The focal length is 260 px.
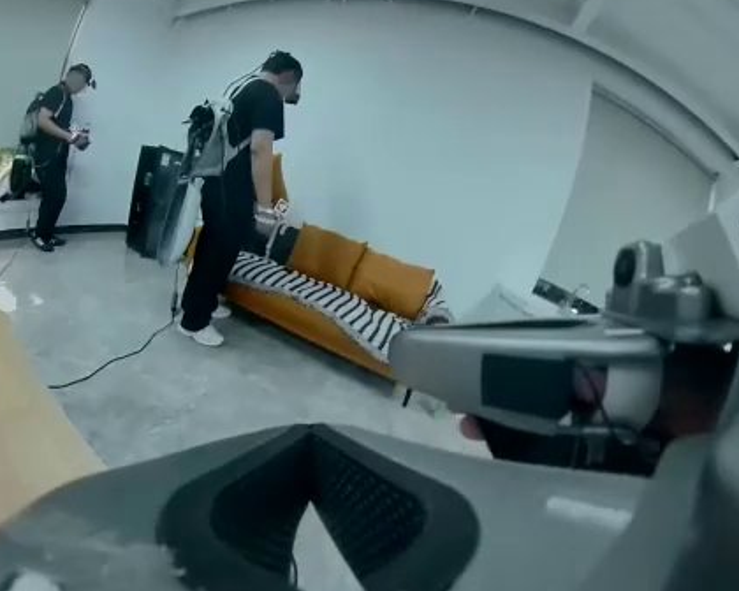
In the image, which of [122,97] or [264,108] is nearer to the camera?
[264,108]

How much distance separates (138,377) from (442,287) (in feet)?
5.969

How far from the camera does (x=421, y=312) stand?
1585mm

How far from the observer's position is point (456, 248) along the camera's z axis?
177.6 cm

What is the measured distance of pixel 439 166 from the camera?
1681mm

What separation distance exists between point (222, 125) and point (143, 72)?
2429 mm

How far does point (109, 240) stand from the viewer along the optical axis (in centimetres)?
183.0

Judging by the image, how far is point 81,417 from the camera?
20.68 inches

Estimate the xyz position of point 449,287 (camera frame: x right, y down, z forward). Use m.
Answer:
(0.543, -0.053, 1.833)

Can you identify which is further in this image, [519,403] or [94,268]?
[94,268]

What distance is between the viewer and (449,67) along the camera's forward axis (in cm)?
150.3

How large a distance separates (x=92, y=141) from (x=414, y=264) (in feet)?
10.622

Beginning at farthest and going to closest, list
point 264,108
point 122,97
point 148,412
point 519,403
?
1. point 122,97
2. point 264,108
3. point 148,412
4. point 519,403

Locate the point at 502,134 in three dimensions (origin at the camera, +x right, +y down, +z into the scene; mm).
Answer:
(903, -1020, 1562)

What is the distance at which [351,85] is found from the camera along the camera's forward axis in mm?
1633

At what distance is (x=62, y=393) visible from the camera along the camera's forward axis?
535mm

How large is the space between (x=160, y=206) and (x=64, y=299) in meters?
1.218

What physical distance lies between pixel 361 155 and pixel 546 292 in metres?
1.593

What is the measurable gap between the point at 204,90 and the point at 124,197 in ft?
5.030

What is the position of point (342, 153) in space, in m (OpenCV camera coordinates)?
(-0.159, -1.012, 1.764)

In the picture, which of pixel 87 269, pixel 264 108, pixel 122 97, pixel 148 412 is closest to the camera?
pixel 148 412

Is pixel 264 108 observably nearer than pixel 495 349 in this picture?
No

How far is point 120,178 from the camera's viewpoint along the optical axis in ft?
6.343
